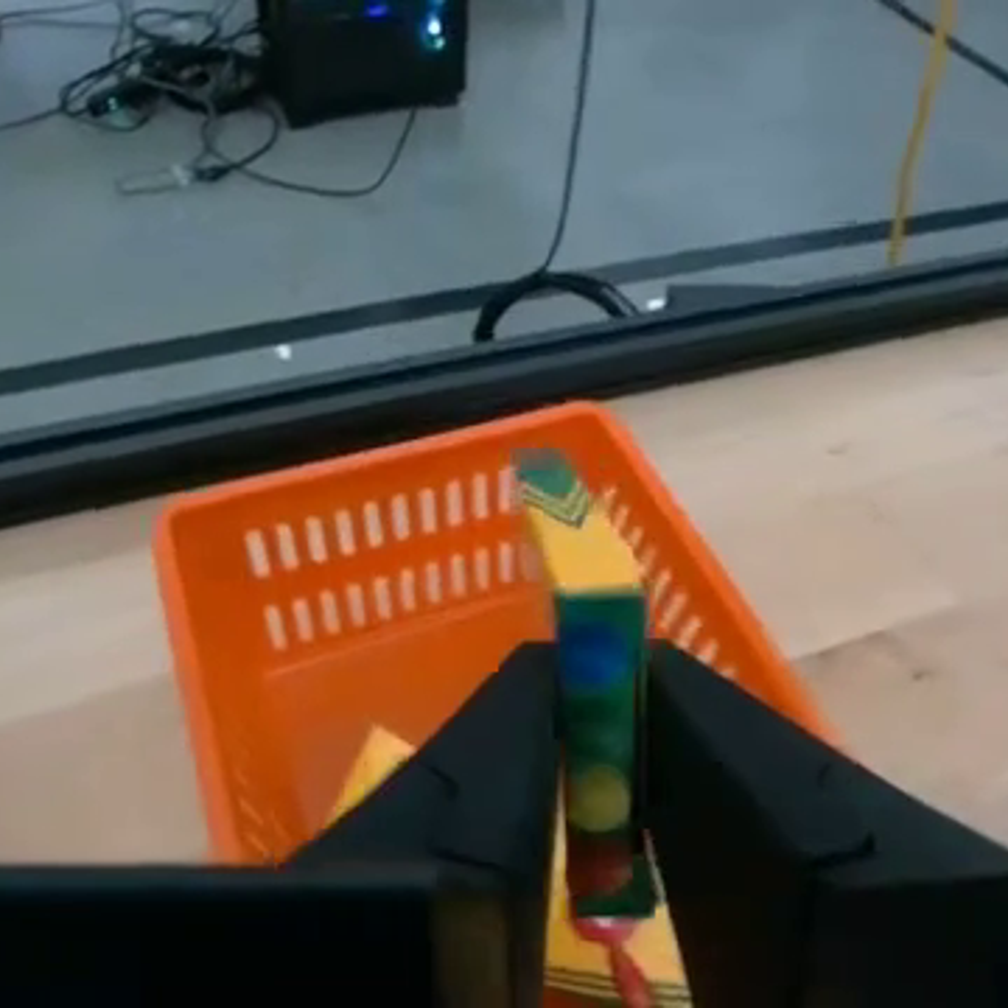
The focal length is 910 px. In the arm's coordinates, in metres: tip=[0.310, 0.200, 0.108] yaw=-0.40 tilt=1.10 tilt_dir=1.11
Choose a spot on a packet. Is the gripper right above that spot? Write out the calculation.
Packet: at (581, 673)
Spot straight below the gripper: (590, 671)
Error right in the picture ≈ -0.004 m
Error up in the picture ≈ -0.010 m
Picture right, in the arm's axes = (cos(yaw), sin(yaw)) = (cos(-0.40), sin(-0.40)) = (0.921, -0.389)
Picture up, in the arm's axes = (-sin(yaw), cos(yaw)) = (0.389, 0.921)
Move = error right * picture right + error up * picture up = -0.004 * (0.921, -0.389) + (-0.010) * (0.389, 0.921) = (-0.008, -0.008) m
Target = tip + move = (0.310, 0.200) + (-0.008, -0.008) = (0.302, 0.192) m
Length of the move = sqrt((-0.008)^2 + (-0.008)^2) = 0.011 m
Lined up (within 0.02 m)? 0.011 < 0.02, so yes
